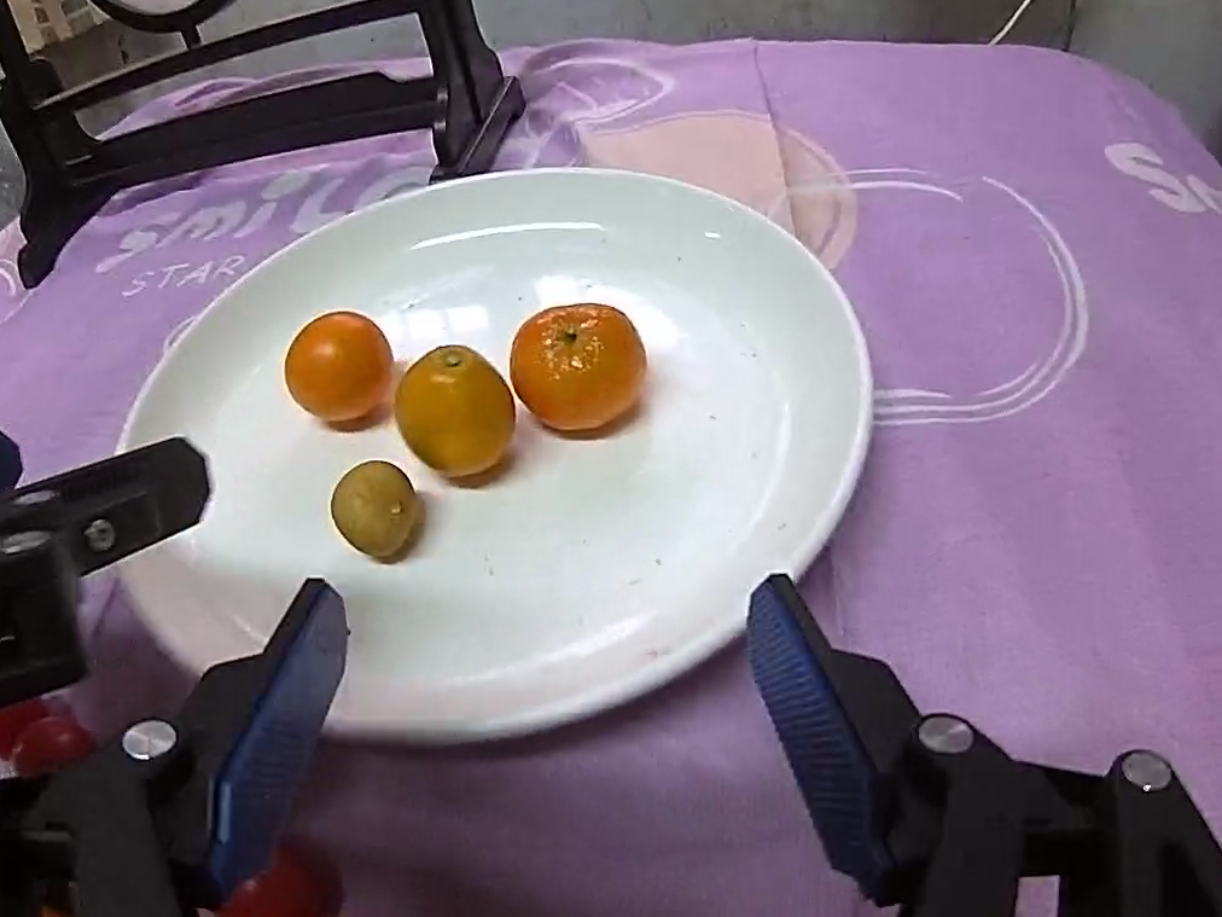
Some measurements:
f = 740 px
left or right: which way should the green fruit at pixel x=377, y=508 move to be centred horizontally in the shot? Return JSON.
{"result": "right"}

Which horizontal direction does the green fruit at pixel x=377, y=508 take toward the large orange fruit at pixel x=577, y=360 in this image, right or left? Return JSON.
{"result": "right"}

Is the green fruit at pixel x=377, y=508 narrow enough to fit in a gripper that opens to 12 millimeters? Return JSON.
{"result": false}

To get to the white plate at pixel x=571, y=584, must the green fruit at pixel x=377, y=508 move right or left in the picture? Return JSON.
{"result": "right"}

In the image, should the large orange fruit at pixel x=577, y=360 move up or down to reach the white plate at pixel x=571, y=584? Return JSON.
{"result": "down"}

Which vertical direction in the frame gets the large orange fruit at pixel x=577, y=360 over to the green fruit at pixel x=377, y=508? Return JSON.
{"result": "down"}

